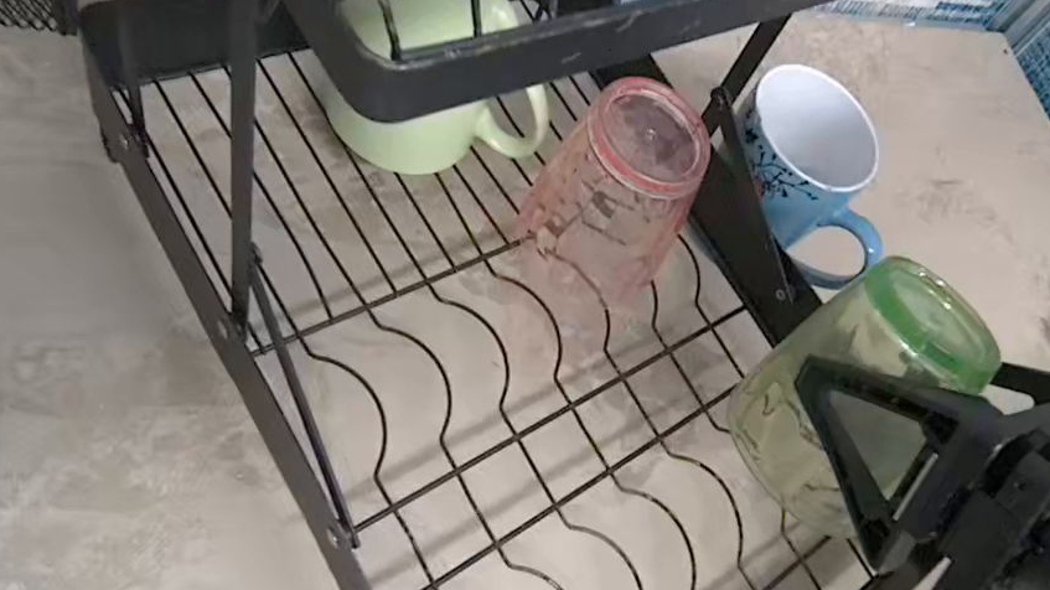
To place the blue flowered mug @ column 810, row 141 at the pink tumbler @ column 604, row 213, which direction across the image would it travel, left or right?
left

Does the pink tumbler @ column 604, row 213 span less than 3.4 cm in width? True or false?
false

